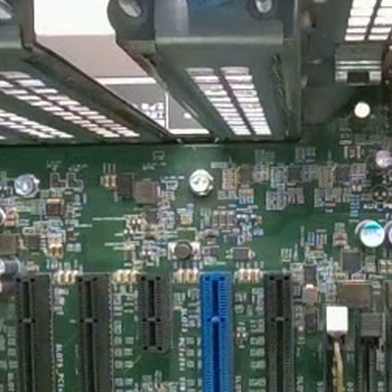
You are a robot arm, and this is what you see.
(1) Which object, the point at (x=139, y=48) or the point at (x=111, y=109), has more distance to the camera?
Solution: point at (x=111, y=109)
(2) What's the camera depth reading for the point at (x=288, y=318)? Give it in cm. A rough figure will do.
Solution: 20
(3) Depth to the point at (x=81, y=140), please. Give it in cm. A rough figure will do.
Solution: 21
(4) Please tell me the depth of the point at (x=48, y=326) as seen from the camera. Give it in cm. A rough figure will do.
Solution: 21
(5) What's the depth to the point at (x=8, y=311)? Give it in cm. A rough figure will do.
Solution: 22
(6) What's the distance from my viewpoint to the point at (x=218, y=248)? Give it in cm. A rough figure will do.
Solution: 21
